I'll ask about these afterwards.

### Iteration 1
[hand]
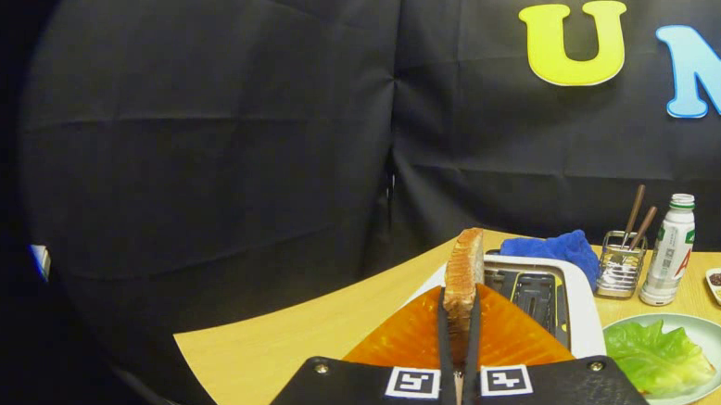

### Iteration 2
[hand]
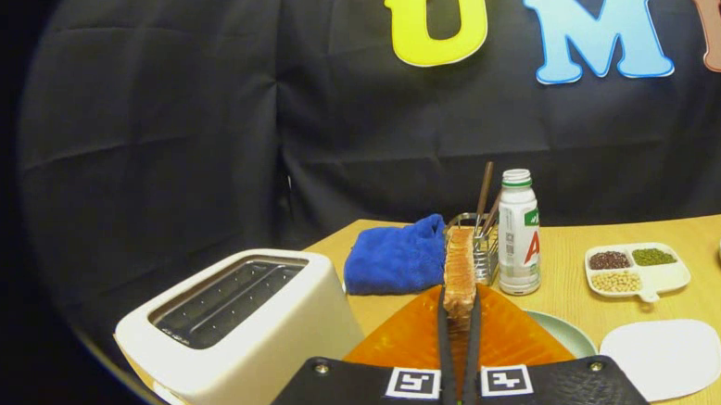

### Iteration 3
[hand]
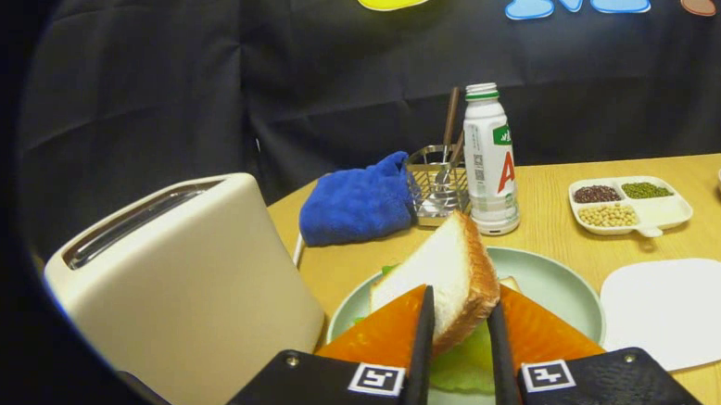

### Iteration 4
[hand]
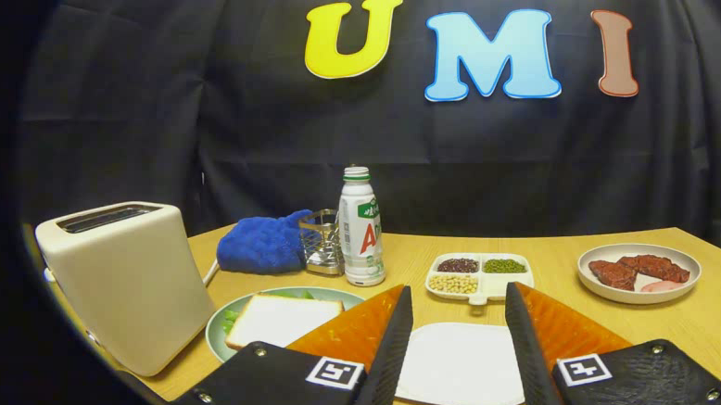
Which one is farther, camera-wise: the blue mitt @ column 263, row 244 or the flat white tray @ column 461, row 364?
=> the blue mitt
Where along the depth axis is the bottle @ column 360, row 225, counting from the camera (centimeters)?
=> approx. 44.4 cm
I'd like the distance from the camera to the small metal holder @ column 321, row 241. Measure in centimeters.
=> approx. 52.2 cm
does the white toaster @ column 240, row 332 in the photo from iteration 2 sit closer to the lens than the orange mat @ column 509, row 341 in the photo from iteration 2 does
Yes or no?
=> no
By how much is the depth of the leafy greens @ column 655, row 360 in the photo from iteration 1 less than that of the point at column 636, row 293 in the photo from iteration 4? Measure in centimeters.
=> 8.1 cm
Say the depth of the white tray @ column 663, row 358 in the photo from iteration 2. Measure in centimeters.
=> approx. 15.0 cm
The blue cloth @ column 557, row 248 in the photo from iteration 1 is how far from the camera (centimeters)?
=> approx. 44.6 cm
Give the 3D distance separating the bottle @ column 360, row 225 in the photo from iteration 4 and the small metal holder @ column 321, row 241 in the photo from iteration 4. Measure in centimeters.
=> approx. 11.2 cm
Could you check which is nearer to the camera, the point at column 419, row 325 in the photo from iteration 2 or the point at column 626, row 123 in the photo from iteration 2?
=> the point at column 419, row 325 in the photo from iteration 2
